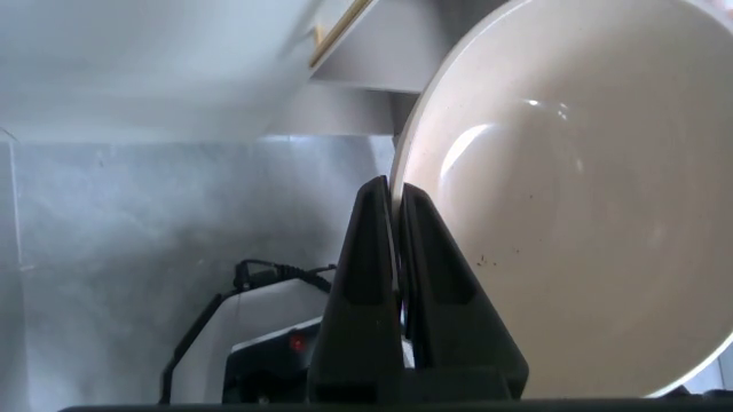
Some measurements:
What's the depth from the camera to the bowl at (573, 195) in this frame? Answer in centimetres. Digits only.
16.2

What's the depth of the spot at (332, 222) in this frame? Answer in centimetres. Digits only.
101.8

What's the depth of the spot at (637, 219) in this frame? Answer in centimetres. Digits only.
15.1

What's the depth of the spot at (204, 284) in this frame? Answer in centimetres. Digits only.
85.1

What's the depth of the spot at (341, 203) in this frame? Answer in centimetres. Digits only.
103.5

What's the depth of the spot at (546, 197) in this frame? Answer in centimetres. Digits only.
16.4

